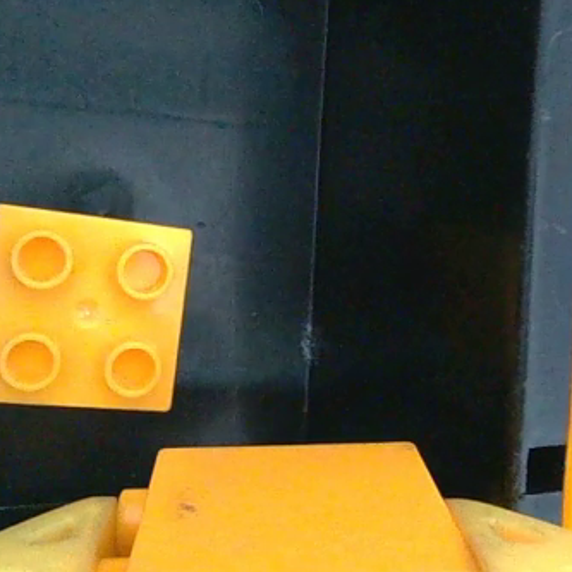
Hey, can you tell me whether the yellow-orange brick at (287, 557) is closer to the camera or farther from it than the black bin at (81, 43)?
Closer
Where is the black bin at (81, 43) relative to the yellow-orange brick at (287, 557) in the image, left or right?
Left
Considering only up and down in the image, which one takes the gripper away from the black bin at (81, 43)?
Down
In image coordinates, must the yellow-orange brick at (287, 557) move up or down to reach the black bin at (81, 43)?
Up
